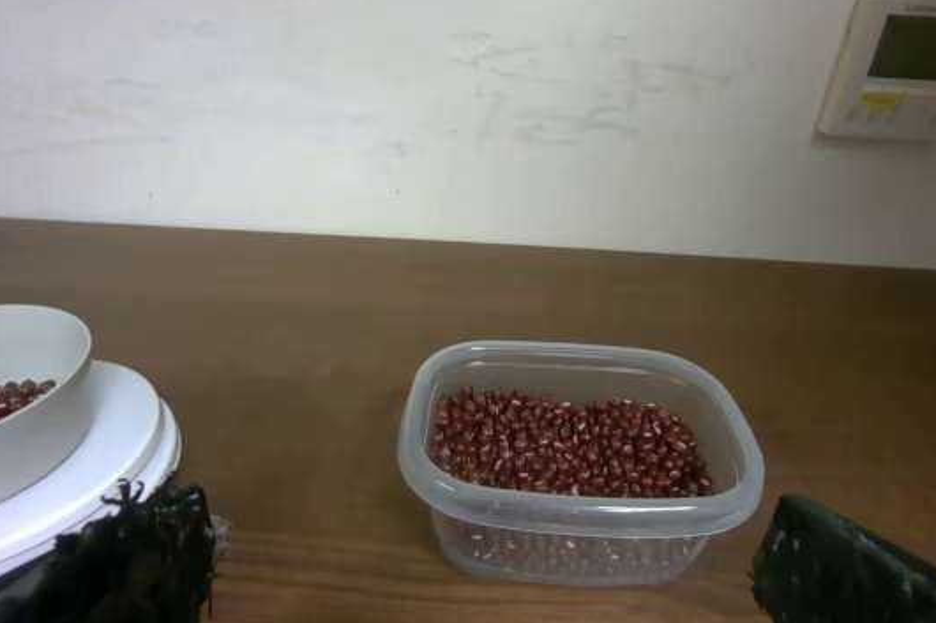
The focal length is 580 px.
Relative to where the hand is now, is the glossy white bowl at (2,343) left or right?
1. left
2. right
1. left

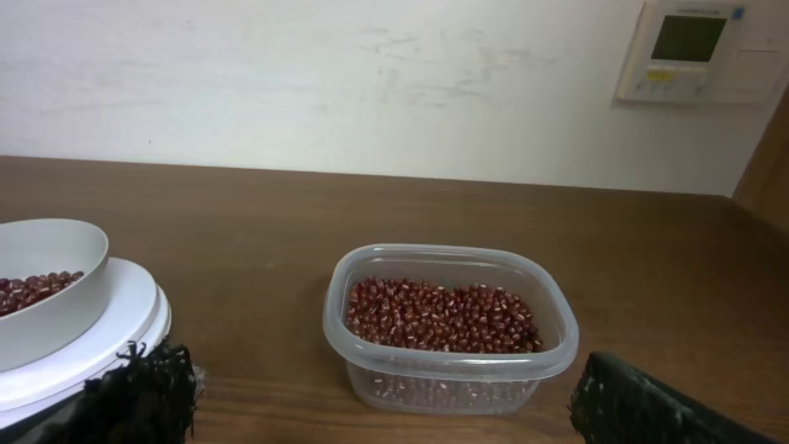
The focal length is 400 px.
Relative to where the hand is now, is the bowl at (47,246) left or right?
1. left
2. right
1. left

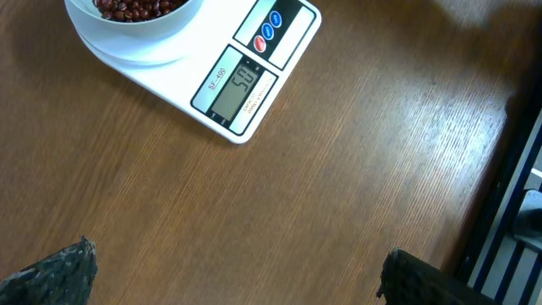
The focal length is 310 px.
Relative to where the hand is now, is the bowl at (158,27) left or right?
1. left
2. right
1. left

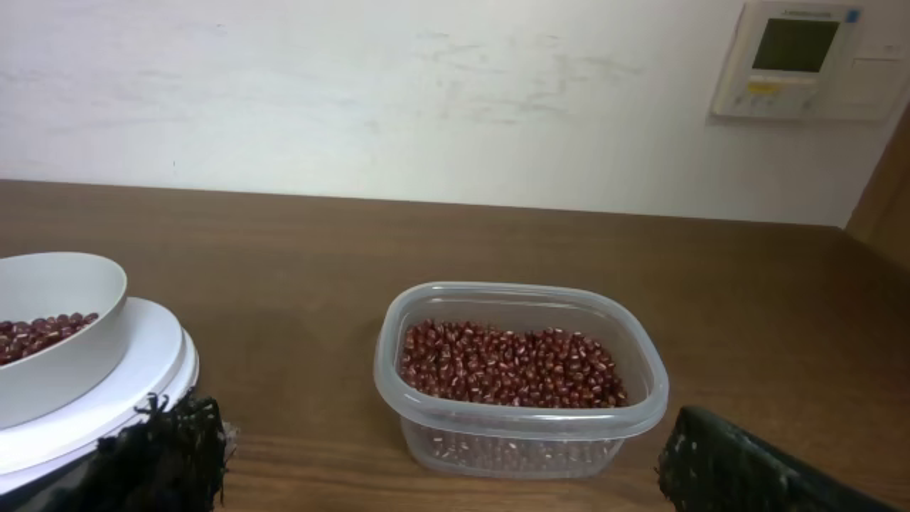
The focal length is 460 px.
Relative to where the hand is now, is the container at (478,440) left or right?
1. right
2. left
1. right

